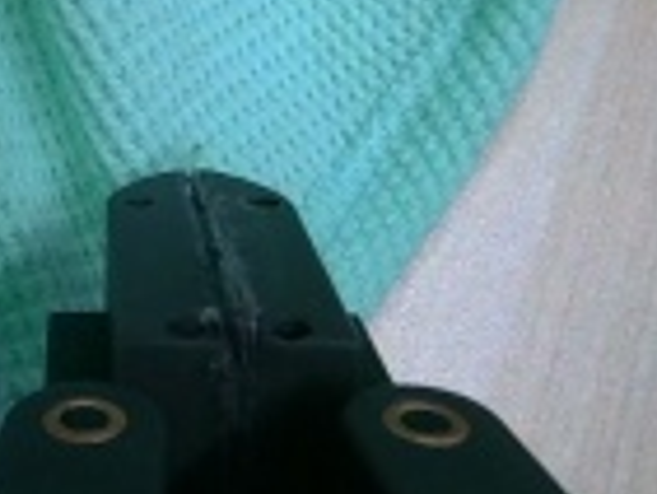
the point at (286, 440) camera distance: 0.078 m.
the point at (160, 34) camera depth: 0.103 m.
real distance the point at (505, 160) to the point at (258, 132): 0.043 m.
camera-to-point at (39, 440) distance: 0.065 m.
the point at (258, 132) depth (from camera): 0.108 m.
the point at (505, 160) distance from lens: 0.138 m.
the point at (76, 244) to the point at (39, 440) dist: 0.034 m.
